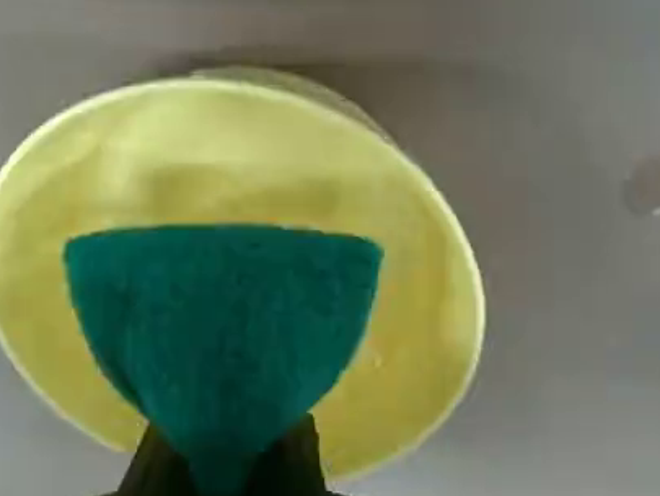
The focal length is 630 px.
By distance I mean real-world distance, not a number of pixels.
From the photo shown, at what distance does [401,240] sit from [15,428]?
0.584 ft

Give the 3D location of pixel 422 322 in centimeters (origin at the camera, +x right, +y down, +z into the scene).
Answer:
(2.4, 1.9, 16.6)

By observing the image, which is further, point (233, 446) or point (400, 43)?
point (400, 43)

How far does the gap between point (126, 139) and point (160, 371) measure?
0.226ft

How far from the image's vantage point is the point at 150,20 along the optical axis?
0.502 ft

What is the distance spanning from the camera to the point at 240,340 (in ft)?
0.394

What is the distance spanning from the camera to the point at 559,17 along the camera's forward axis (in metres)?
0.150

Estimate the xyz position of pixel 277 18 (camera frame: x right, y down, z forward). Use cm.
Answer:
(-1.3, -5.5, 15.2)

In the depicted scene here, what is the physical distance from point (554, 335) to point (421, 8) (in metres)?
0.109

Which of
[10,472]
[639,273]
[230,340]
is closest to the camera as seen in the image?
[230,340]

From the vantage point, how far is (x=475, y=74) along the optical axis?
0.158 m

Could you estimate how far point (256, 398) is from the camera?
0.397 ft

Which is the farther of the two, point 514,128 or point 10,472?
point 10,472

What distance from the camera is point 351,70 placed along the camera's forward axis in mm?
159

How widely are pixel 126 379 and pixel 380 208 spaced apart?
81 millimetres

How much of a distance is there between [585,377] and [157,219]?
14.4cm

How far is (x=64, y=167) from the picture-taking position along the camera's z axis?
14.6cm

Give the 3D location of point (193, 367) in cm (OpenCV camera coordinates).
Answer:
(-2.6, 2.3, 11.9)

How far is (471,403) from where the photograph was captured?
21.9 centimetres

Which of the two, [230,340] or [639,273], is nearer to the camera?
[230,340]

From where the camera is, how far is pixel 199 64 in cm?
15.9

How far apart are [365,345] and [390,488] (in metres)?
0.091

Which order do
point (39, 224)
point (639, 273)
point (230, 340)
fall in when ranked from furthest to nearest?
1. point (639, 273)
2. point (39, 224)
3. point (230, 340)
